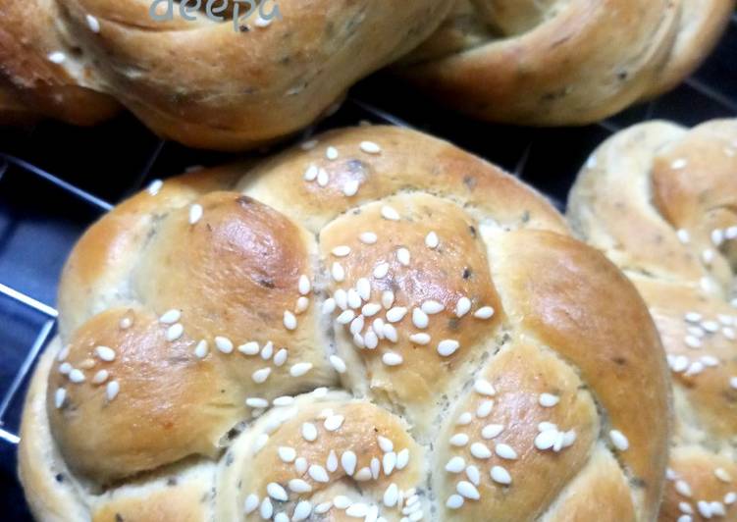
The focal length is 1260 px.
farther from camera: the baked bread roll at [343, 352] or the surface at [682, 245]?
the surface at [682, 245]
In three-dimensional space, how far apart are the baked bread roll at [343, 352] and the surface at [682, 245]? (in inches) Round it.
3 in
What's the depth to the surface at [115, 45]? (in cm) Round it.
19 cm
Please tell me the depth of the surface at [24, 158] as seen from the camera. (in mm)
226 mm
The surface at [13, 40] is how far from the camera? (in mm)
196 mm
